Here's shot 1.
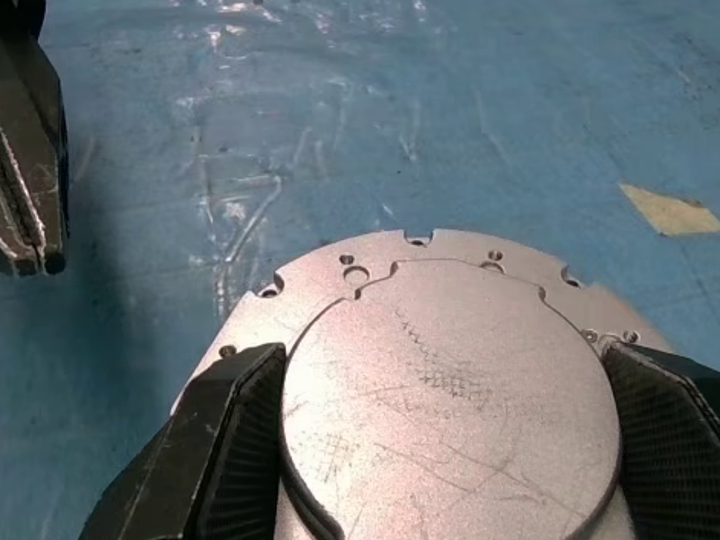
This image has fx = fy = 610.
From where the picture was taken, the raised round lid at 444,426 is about 3.6 inches away.
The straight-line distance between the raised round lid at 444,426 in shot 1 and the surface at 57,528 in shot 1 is 3.2 inches.
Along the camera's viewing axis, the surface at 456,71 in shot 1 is 10.1 inches out.
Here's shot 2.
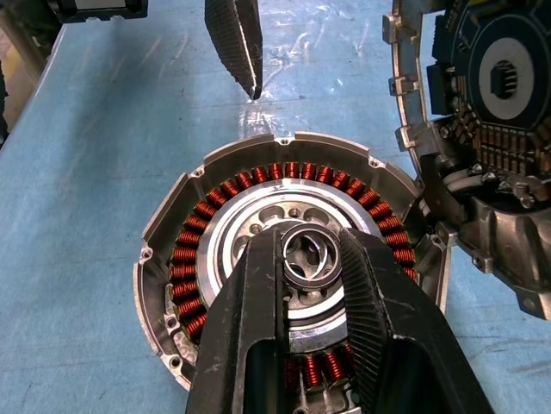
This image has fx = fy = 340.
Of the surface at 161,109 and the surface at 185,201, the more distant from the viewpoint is the surface at 161,109.
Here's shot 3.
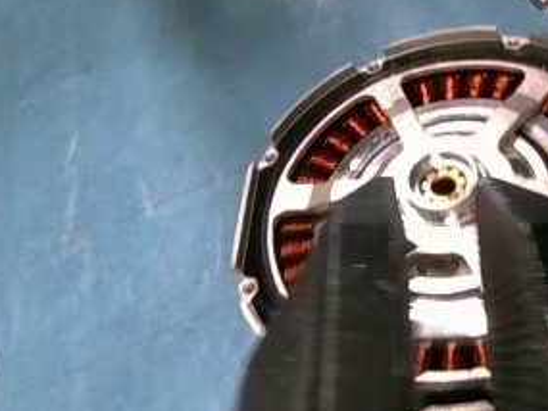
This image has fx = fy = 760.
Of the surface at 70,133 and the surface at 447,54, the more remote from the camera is the surface at 70,133.
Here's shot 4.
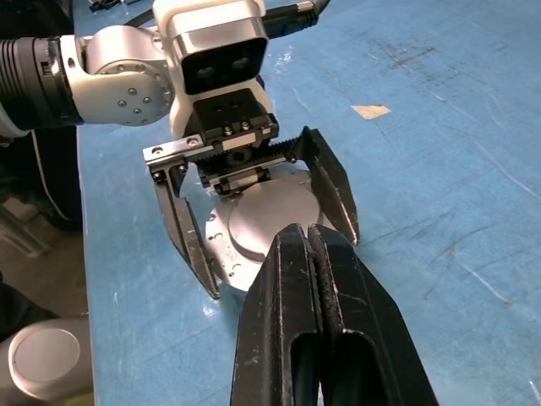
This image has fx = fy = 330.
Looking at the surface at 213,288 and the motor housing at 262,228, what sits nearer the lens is the surface at 213,288.
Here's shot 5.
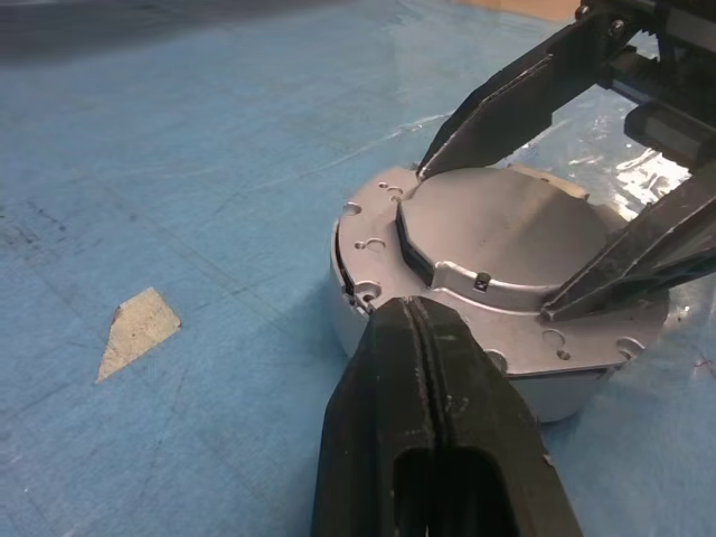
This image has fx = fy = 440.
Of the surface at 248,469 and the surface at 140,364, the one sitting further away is the surface at 140,364.
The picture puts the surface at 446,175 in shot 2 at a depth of 3.8 inches.
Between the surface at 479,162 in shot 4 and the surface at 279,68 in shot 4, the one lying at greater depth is the surface at 279,68 in shot 4.
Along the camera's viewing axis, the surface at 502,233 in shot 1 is 7.4 inches out.
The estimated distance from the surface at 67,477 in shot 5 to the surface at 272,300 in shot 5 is 2.9 inches.
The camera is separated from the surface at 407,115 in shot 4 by 11.5 inches.
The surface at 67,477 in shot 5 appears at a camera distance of 4.1 inches.
